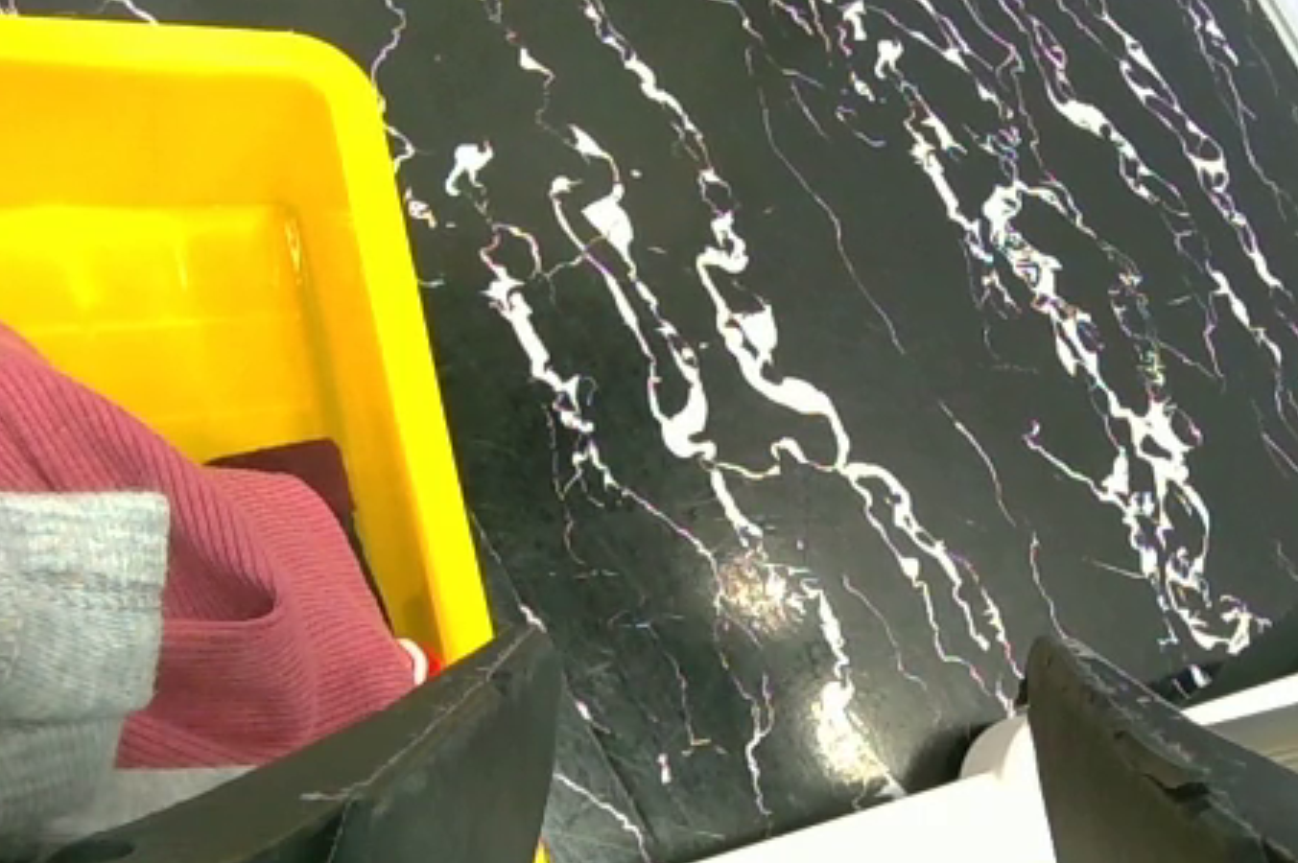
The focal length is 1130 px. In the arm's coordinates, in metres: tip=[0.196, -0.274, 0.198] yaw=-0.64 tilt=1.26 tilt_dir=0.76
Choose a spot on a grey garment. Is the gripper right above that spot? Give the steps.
Grey garment: pixel (24, 596)
Spot straight below the gripper: (488, 792)
Offset right in the picture ≈ -0.085 m
Offset up in the picture ≈ -0.007 m (measured in the arm's xy plane; from this camera angle, the point appears above the landing spot)
Picture right, in the arm's axes = (cos(yaw), sin(yaw)) = (cos(-0.64), sin(-0.64)) = (0.802, -0.597)
Picture up, in the arm's axes = (-sin(yaw), cos(yaw)) = (0.597, 0.802)
Move = offset right × picture right + offset up × picture up = -0.085 × (0.802, -0.597) + (-0.007) × (0.597, 0.802) = (-0.072, 0.045) m
Goal = tip + move = (0.196, -0.274) + (-0.072, 0.045) = (0.124, -0.229) m
Length of the move = √((-0.072)² + 0.045²) = 0.085 m
Lined up (within 0.02 m)? 0.085 ≥ 0.02, so no
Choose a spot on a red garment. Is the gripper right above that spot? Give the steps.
Red garment: pixel (280, 654)
Spot straight below the gripper: (488, 792)
Offset right in the picture ≈ -0.062 m
Offset up in the picture ≈ 0.003 m
Picture right, in the arm's axes = (cos(yaw), sin(yaw)) = (cos(-0.64), sin(-0.64)) = (0.802, -0.597)
Picture up, in the arm's axes = (-sin(yaw), cos(yaw)) = (0.597, 0.802)
Move = offset right × picture right + offset up × picture up = -0.062 × (0.802, -0.597) + 0.003 × (0.597, 0.802) = (-0.048, 0.039) m
Goal = tip + move = (0.196, -0.274) + (-0.048, 0.039) = (0.148, -0.235) m
Length of the move = √((-0.048)² + 0.039²) = 0.062 m
Lined up (within 0.02 m)? 0.062 ≥ 0.02, so no
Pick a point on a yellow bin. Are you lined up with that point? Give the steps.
Yellow bin: pixel (165, 199)
Spot straight below the gripper: (488, 792)
Offset right in the picture ≈ -0.107 m
Offset up in the picture ≈ 0.151 m
Picture right, in the arm's axes = (cos(yaw), sin(yaw)) = (cos(-0.64), sin(-0.64)) = (0.802, -0.597)
Picture up, in the arm's axes = (-sin(yaw), cos(yaw)) = (0.597, 0.802)
Move = offset right × picture right + offset up × picture up = -0.107 × (0.802, -0.597) + 0.151 × (0.597, 0.802) = (0.004, 0.185) m
Goal = tip + move = (0.196, -0.274) + (0.004, 0.185) = (0.200, -0.089) m
Length of the move = √(0.004² + 0.185²) = 0.185 m
Lined up (within 0.02 m)? 0.185 ≥ 0.02, so no
